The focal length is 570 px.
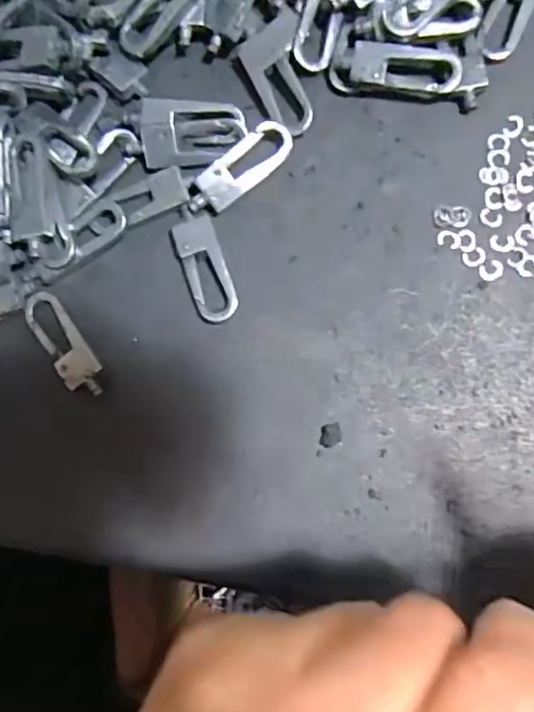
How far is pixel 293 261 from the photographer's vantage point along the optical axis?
0.208 m

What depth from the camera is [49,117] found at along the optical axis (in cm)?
21.4

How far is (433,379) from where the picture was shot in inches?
7.95

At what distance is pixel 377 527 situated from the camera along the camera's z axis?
197mm

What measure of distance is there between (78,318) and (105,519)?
74 mm

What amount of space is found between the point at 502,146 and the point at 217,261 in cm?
11.2

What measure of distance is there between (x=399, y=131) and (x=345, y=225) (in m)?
0.040

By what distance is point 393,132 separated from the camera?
21.1 cm

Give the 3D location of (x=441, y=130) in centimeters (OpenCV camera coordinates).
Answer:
(6.4, -8.3, 21.0)

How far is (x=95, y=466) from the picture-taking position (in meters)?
0.211

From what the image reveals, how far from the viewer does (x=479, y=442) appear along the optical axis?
7.83 inches

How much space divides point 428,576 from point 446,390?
6.4 centimetres

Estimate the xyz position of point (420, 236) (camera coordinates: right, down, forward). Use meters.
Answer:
(0.056, -0.043, 0.207)

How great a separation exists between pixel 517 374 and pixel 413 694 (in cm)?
12.3

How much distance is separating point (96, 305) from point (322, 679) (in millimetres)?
147

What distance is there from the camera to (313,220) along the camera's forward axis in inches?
8.27

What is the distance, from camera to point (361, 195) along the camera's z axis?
0.210 meters

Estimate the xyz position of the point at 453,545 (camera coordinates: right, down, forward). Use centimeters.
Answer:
(6.3, 6.5, 19.5)
